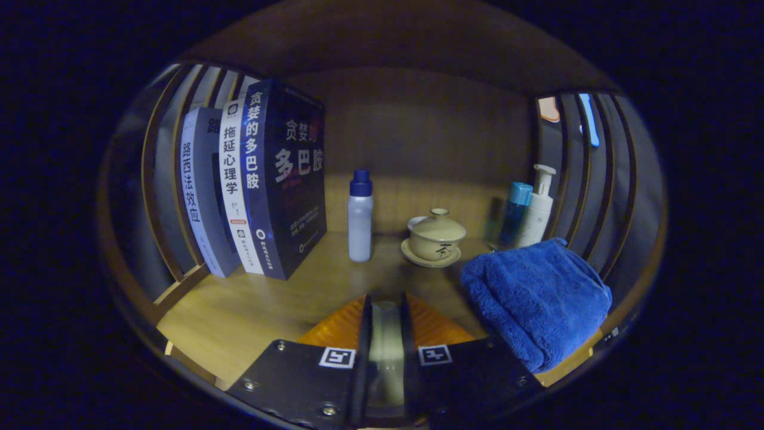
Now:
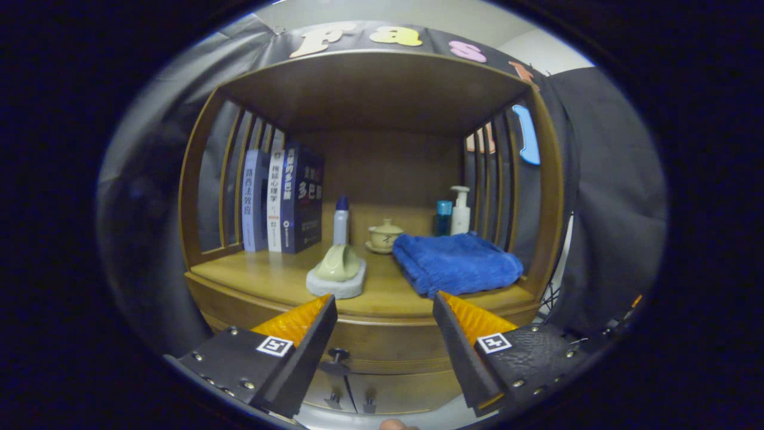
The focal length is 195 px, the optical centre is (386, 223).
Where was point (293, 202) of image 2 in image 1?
[266, 192]
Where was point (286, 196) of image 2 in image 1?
[251, 182]
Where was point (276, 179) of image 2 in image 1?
[231, 152]
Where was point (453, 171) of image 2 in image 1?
[522, 138]
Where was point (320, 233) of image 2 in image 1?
[324, 222]
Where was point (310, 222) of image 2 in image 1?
[305, 215]
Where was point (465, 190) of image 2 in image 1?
[551, 172]
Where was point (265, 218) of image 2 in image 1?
[226, 222]
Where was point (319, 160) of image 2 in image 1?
[315, 109]
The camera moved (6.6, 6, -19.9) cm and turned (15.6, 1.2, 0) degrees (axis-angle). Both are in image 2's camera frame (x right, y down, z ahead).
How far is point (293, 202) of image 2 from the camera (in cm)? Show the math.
In image 1: (266, 192)
Lens distortion: too large to triangulate
Depth by eye ≈ 37.0 cm
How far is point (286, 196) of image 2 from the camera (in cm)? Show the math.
In image 1: (251, 182)
Lens distortion: too large to triangulate
Depth by eye ≈ 36.7 cm
